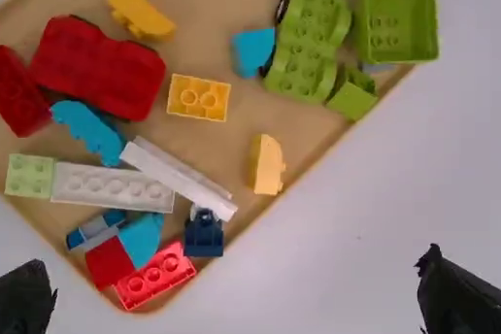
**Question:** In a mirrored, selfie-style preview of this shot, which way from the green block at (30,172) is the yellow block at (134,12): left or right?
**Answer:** left

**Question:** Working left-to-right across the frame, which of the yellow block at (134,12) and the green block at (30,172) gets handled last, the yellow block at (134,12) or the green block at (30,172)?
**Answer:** the yellow block

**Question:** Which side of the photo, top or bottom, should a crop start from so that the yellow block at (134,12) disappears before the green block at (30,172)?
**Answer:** top

